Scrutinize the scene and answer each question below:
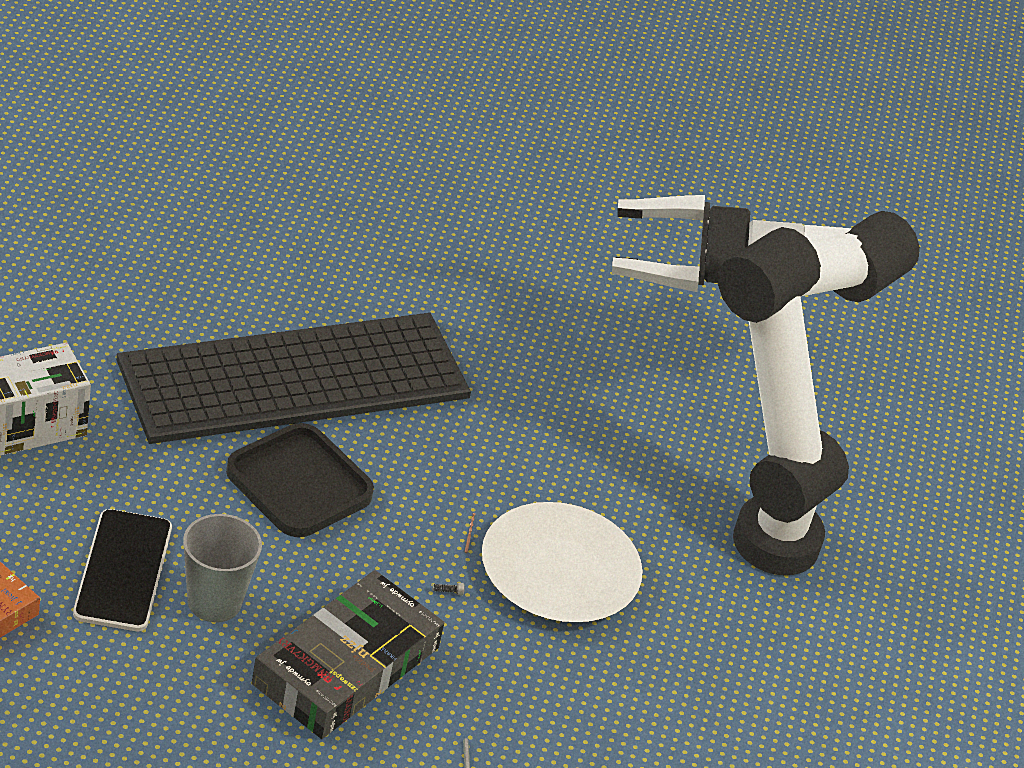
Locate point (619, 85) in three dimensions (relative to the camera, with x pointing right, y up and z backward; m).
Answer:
(0.136, 0.378, -3.295)

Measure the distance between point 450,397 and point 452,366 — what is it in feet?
0.14

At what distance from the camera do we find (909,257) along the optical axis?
267.3 centimetres

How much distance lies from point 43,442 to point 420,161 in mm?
671

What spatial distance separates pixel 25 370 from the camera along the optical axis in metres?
2.63

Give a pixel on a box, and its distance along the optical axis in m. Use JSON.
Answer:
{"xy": [347, 653], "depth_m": 2.471}

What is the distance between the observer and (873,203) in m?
3.20

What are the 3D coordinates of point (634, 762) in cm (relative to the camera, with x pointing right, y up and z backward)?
(11.7, -36.2, -248.6)

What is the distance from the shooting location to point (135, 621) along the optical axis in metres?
2.50

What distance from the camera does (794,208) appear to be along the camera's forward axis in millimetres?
3169

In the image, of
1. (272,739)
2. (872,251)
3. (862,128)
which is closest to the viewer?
(272,739)

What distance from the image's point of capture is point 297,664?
8.041ft

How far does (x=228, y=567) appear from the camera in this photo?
254.6 cm

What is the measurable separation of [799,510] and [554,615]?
0.894 feet

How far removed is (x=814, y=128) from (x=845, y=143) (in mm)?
45

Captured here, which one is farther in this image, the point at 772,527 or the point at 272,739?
the point at 772,527

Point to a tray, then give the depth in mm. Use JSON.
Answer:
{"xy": [299, 480], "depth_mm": 2682}

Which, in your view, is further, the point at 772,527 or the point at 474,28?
the point at 474,28

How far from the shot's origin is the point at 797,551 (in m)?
2.68
